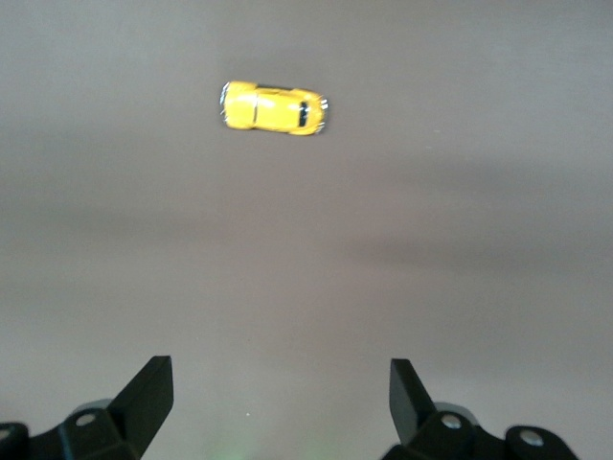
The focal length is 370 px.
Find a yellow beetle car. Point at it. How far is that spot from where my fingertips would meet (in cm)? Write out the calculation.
Where the fingertips would meet: at (284, 366), depth ≈ 16.4 cm
Yellow beetle car: at (252, 105), depth ≈ 38.0 cm
Ahead = object depth − fingertip depth = 38.0 − 16.4 = 21.6 cm
Right of the fingertips ≈ -4.7 cm
Down from the fingertips ≈ -18.9 cm
Distance = √(ahead² + right² + down²) = √(21.6² + (-4.7)² + (-18.9)²) = 29.1 cm
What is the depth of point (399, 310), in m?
0.492
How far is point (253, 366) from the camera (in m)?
0.535
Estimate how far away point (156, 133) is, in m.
0.421
